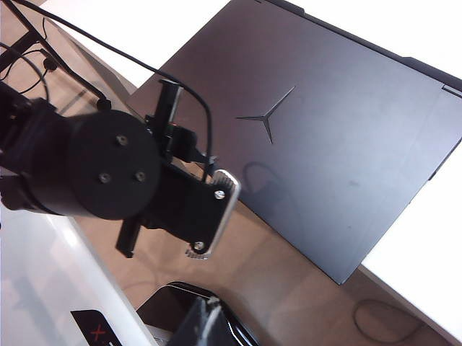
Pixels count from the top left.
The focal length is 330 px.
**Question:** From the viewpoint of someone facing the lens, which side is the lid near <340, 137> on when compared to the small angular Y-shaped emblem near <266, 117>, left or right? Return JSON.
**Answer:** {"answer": "left"}

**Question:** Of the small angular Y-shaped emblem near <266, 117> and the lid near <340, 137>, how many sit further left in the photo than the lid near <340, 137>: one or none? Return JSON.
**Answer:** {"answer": "one"}

